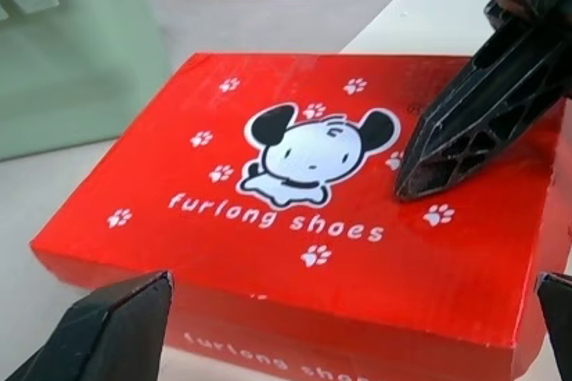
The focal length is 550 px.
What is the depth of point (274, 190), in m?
0.225
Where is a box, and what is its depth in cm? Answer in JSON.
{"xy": [248, 183], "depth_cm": 23.2}
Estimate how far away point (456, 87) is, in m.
0.192
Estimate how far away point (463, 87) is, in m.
0.189
